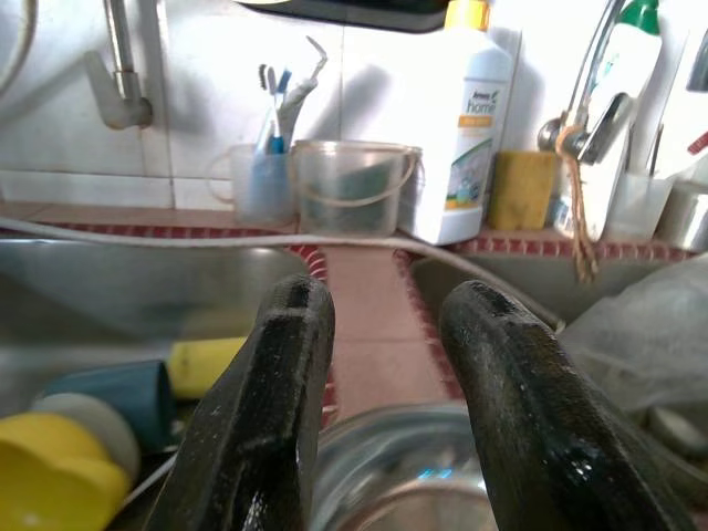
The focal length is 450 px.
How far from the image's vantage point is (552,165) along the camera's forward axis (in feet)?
1.65

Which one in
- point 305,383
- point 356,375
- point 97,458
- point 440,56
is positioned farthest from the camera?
point 440,56

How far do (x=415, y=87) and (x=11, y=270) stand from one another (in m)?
0.46

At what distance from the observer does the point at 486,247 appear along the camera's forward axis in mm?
482

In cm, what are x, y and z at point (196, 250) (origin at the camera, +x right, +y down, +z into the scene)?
(-16.0, -1.3, 44.6)

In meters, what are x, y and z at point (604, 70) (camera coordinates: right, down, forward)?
(0.256, -0.200, 0.460)

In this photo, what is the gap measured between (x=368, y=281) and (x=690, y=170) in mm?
422

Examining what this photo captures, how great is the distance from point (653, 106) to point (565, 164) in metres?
0.12

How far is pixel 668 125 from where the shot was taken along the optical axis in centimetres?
52.4

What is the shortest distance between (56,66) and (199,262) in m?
0.24

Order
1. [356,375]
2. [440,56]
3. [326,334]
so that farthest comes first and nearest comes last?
[440,56], [356,375], [326,334]

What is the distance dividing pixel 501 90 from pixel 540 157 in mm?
114

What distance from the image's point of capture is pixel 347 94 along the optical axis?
0.49 meters

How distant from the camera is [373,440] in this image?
17.3cm

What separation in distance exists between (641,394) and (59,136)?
626mm

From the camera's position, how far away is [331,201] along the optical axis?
0.41 m

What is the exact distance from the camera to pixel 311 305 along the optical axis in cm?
8.5

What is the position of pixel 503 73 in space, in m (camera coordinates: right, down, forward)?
(0.136, -0.177, 0.414)

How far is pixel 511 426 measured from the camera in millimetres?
67

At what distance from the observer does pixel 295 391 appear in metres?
0.06

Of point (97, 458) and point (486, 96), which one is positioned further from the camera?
point (486, 96)

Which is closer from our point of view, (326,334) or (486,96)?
(326,334)

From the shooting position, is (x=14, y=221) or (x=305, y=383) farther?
(x=14, y=221)
